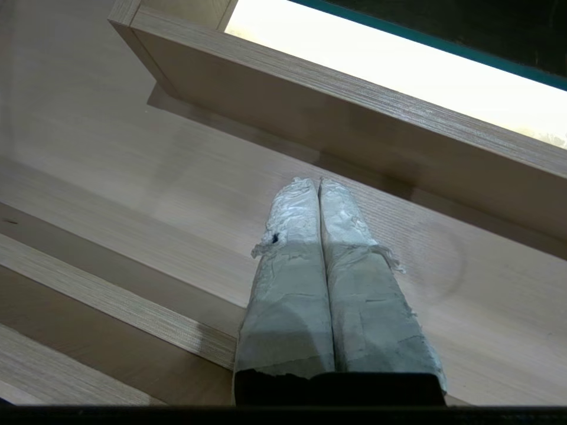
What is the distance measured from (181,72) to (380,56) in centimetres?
17.2

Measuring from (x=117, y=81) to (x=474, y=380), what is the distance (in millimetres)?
389

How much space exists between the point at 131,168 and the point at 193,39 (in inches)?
5.49

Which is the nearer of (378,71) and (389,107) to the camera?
(389,107)

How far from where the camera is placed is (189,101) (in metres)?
0.335

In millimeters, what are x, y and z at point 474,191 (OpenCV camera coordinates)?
(140, -15, 281)

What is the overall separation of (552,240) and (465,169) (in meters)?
0.123

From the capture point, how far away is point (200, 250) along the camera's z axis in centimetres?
32.1

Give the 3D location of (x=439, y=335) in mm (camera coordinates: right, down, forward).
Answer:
(123, 98, 302)

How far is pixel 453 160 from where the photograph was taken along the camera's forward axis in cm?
24.6

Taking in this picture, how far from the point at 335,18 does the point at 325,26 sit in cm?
1.2

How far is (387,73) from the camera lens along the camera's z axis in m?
0.333

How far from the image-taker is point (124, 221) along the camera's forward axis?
1.069 ft

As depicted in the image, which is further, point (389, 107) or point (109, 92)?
point (109, 92)

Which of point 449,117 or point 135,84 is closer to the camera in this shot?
point 449,117

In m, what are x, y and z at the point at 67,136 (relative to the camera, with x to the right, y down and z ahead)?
(-0.192, -0.067, 0.338)

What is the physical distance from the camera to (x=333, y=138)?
29.0cm

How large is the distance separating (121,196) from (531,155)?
302mm

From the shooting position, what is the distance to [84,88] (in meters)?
0.343

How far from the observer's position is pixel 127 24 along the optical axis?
0.792ft

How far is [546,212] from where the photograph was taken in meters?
0.269
